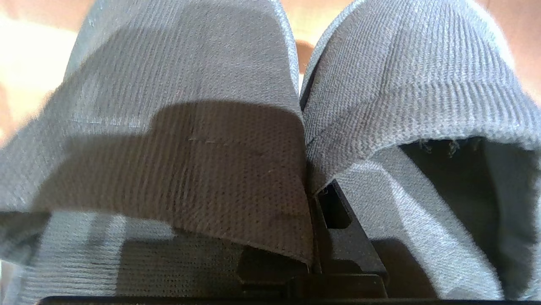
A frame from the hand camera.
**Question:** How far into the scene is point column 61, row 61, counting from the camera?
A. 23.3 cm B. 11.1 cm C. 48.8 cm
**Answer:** C.

